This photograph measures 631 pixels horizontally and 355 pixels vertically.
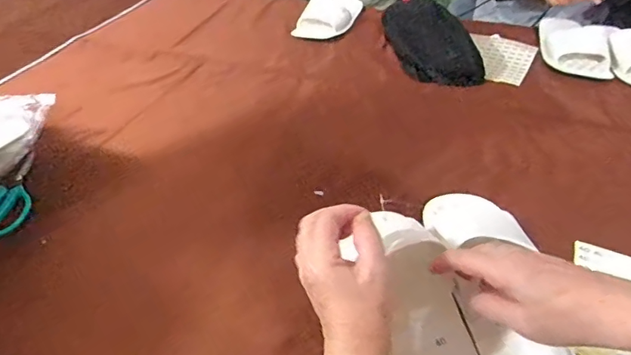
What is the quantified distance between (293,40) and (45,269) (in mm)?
619

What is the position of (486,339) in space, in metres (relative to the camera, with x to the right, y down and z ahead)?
(0.148, 0.140, 0.440)

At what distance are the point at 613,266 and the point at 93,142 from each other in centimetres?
67.7

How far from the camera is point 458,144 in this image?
0.74 meters

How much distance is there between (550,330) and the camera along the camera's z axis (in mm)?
363

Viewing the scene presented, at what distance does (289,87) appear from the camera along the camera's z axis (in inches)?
31.78

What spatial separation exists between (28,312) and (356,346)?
0.46 metres

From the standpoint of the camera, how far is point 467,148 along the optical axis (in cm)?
73.8

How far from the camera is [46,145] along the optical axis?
63.6 cm

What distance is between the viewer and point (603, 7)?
43.97 inches

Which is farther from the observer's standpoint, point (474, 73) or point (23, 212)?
point (474, 73)

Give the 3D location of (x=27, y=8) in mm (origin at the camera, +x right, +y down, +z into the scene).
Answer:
(-727, -424, 1087)

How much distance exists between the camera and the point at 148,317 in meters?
0.65

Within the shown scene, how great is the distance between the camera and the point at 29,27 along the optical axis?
1.00 meters

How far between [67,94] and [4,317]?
0.43m

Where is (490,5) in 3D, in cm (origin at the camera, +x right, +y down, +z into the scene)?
(44.7, -44.5, 120.4)

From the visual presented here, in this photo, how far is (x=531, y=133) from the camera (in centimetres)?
72.9

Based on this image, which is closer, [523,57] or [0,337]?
[0,337]

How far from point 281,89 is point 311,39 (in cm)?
21.6

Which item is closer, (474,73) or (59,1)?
(474,73)

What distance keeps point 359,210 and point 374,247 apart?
0.118 ft

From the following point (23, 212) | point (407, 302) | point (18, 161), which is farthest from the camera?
point (18, 161)

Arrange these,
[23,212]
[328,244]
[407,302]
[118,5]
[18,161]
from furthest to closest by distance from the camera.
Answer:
1. [118,5]
2. [18,161]
3. [23,212]
4. [407,302]
5. [328,244]
